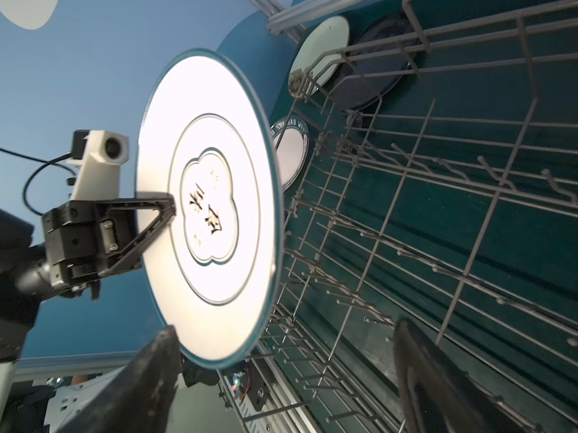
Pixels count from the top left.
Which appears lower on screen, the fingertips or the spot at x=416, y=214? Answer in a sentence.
The fingertips are lower in the frame.
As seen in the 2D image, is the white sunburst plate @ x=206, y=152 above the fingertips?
Yes.
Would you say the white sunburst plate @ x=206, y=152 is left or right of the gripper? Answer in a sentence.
Horizontally, the white sunburst plate @ x=206, y=152 is offset from the gripper to the left.
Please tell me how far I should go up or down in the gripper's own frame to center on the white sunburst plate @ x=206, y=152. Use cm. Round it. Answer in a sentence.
The TCP, moving up or down in the gripper's own frame to center on the white sunburst plate @ x=206, y=152, needs to go 3 cm up.
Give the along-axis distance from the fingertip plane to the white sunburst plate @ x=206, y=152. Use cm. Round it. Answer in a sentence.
Moving straight along its axis, the tool tip reaches the level of the white sunburst plate @ x=206, y=152 after 11 cm.
